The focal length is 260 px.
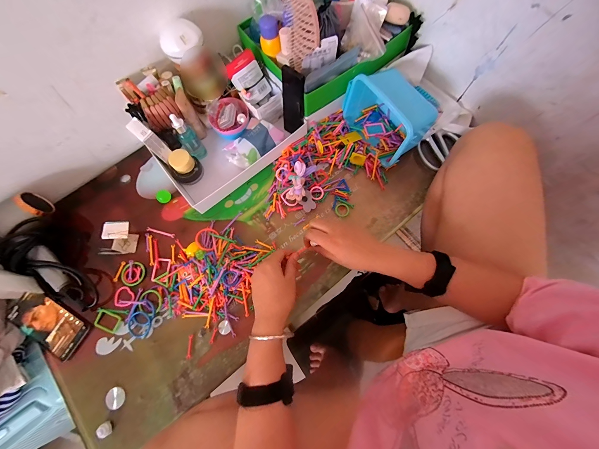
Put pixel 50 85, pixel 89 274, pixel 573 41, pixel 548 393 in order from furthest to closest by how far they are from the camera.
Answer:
pixel 89 274
pixel 50 85
pixel 573 41
pixel 548 393

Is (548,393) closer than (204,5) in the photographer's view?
Yes

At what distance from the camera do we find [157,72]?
49.0cm

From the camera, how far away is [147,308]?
0.49 metres

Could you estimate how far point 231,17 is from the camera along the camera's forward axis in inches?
19.89

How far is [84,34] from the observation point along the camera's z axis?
411mm

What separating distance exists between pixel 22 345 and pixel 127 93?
0.55 m

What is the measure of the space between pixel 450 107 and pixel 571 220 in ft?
1.16

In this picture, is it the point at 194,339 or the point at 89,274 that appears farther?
the point at 89,274

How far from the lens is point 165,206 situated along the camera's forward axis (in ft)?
1.84

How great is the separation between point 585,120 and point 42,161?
3.169 feet

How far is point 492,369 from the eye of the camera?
0.27m

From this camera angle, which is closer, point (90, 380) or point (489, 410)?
point (489, 410)

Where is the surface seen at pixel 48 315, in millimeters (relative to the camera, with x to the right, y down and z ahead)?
(-481, 175, 491)

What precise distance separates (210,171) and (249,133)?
126 mm

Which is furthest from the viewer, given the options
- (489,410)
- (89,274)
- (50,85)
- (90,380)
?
(89,274)

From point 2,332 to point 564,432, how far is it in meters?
0.83

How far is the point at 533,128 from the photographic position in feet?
1.61

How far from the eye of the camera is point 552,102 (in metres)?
0.44

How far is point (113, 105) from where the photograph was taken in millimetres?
496

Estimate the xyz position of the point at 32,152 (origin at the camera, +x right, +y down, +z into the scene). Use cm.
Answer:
(-49.0, -13.1, 47.0)

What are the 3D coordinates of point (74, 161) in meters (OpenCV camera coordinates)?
(-0.464, -0.131, 0.530)

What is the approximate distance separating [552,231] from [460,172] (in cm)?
37.9
